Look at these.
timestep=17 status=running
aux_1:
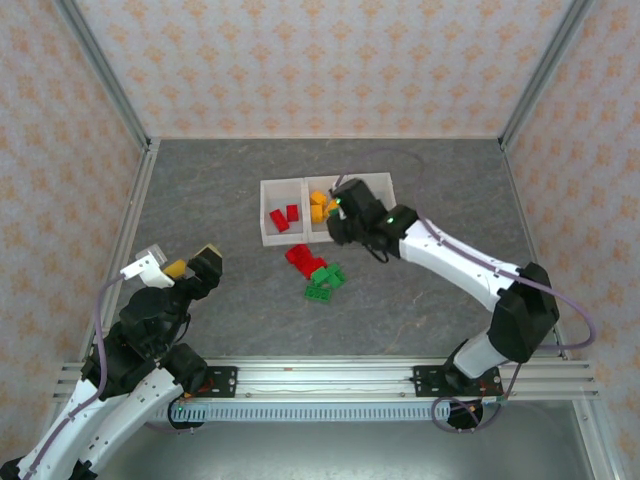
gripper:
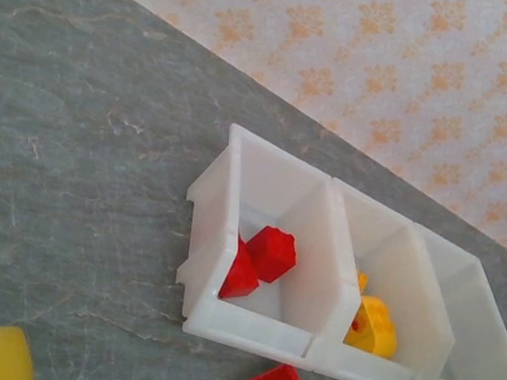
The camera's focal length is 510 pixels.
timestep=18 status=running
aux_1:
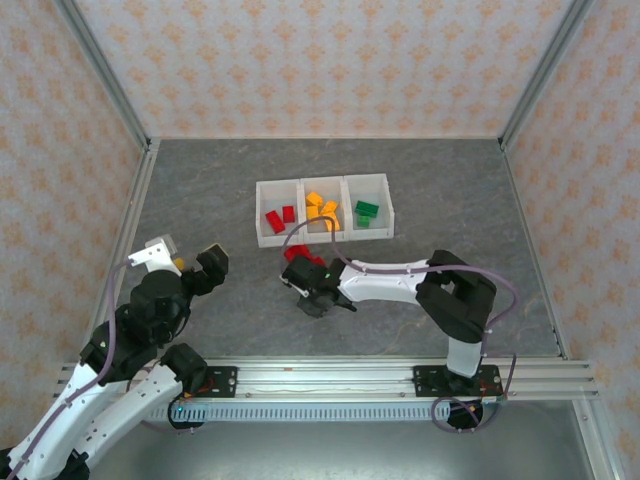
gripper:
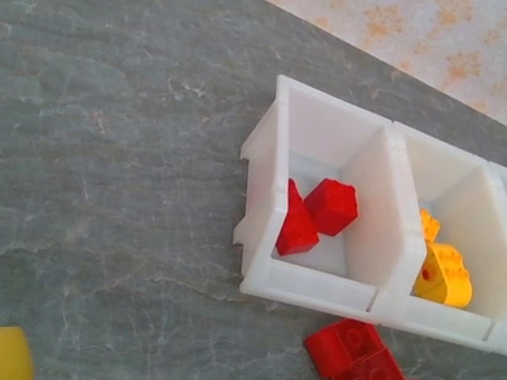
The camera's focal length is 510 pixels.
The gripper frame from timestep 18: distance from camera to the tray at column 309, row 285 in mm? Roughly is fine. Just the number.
372
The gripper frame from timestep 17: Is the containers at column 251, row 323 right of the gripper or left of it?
left
